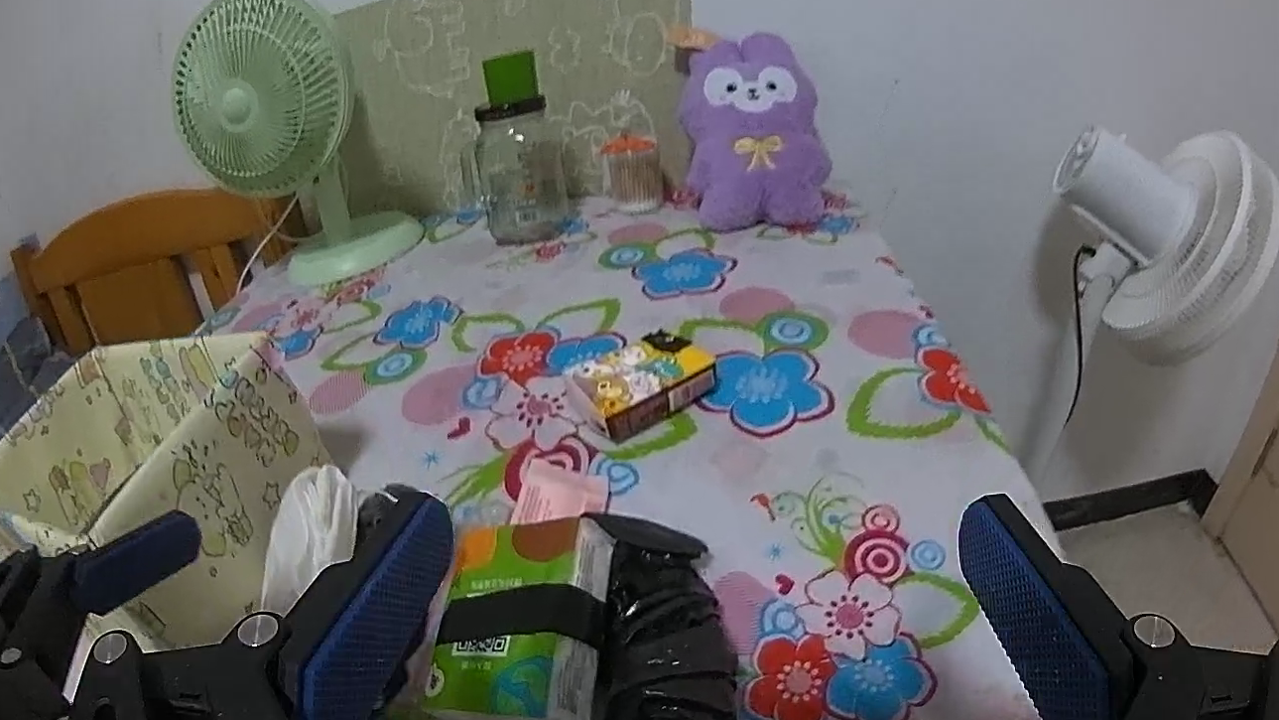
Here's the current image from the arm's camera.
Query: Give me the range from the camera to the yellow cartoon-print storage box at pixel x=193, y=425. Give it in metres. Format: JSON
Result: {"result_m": 0.186}
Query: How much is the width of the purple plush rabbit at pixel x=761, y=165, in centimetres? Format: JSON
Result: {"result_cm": 12.2}
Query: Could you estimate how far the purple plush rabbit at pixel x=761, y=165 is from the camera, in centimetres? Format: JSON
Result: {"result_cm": 54.9}
